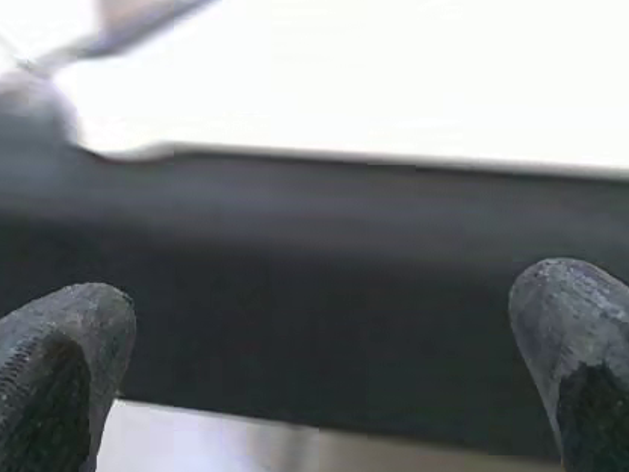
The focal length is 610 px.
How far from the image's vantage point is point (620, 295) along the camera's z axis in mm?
84

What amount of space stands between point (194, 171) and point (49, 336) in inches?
7.84

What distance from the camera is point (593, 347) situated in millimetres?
80

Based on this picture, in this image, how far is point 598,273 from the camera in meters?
0.093

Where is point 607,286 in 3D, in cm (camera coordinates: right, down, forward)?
(4.0, 0.7, 8.7)

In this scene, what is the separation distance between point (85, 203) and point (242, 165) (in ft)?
0.227

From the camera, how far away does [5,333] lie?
0.074m

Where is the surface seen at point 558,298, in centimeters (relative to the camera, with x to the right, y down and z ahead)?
(3.5, 0.9, 9.0)

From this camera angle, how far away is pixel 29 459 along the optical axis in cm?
6.5

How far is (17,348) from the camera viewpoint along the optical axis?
0.230ft

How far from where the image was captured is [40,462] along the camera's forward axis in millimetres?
67

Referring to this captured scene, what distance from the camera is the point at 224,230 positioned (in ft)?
0.797

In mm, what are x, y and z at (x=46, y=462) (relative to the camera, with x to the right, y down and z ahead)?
(-31, 26, 68)

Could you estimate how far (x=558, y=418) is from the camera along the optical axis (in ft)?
0.292
